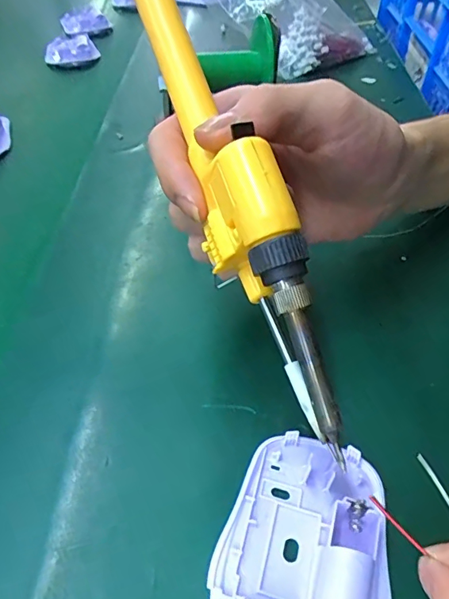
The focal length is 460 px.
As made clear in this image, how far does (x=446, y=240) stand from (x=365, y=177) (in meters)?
0.127

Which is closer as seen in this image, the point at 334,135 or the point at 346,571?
the point at 346,571

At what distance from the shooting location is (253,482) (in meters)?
0.186

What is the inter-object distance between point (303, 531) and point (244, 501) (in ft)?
0.083

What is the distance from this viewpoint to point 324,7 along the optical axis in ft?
1.812

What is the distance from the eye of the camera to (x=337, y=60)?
0.519 metres

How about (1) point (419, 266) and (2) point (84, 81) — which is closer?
(1) point (419, 266)

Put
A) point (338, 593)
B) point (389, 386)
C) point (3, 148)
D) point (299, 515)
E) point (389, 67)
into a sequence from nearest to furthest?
1. point (338, 593)
2. point (299, 515)
3. point (389, 386)
4. point (3, 148)
5. point (389, 67)

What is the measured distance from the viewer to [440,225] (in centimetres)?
30.8

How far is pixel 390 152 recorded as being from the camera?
0.685 feet

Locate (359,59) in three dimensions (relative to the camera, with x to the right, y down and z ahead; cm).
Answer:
(14.5, -25.6, 53.0)

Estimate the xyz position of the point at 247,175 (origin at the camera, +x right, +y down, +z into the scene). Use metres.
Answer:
(0.007, -0.041, 0.158)

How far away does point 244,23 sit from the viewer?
0.498m

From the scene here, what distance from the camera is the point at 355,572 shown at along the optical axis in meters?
0.149

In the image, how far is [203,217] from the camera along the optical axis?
0.588 ft

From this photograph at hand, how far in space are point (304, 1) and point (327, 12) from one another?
33mm

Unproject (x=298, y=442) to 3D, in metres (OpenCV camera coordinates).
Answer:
(0.033, 0.064, 0.200)

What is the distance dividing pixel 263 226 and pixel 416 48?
62.2 centimetres

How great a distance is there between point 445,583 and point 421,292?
0.645 ft

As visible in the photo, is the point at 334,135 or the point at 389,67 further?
the point at 389,67

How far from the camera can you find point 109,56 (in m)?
0.565

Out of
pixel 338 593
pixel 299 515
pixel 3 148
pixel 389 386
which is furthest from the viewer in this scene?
pixel 3 148

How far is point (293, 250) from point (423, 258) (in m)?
0.183
